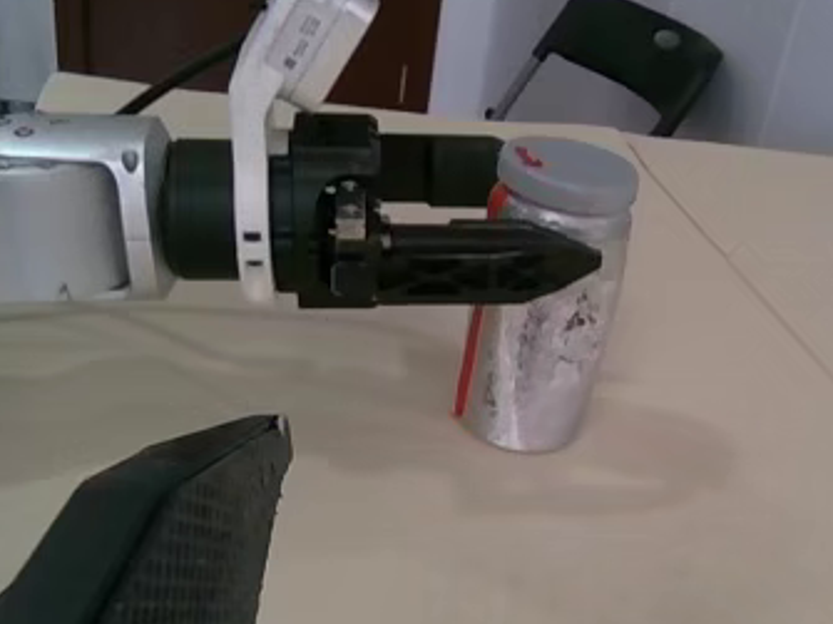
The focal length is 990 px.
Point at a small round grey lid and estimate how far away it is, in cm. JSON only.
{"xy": [563, 175], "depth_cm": 33.6}
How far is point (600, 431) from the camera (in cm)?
40.8
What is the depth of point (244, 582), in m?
0.089
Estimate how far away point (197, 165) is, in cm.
30.1
